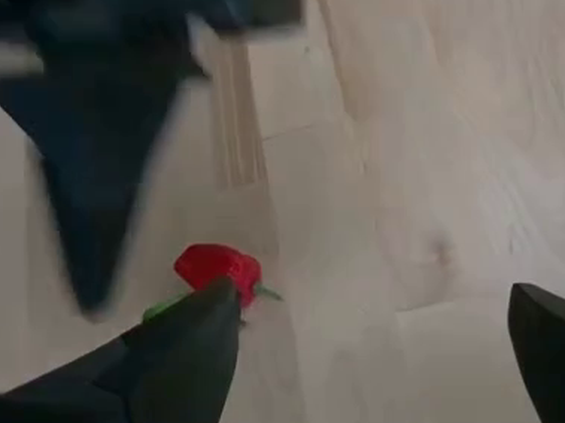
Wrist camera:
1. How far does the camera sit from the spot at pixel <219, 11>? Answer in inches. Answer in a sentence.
From where the picture was taken, the spot at pixel <219, 11> is about 4 in away.
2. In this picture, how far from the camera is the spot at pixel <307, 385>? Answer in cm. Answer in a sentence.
The spot at pixel <307, 385> lies at roughly 21 cm from the camera.
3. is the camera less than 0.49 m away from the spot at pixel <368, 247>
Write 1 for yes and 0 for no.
1
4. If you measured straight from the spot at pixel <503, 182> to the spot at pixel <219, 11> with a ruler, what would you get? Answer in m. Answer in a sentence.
As the crow flies, the spot at pixel <503, 182> to the spot at pixel <219, 11> is 0.16 m.
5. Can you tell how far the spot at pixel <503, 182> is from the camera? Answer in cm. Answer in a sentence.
Looking through the camera, the spot at pixel <503, 182> is about 20 cm away.
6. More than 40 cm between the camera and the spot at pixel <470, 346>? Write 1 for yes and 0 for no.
0
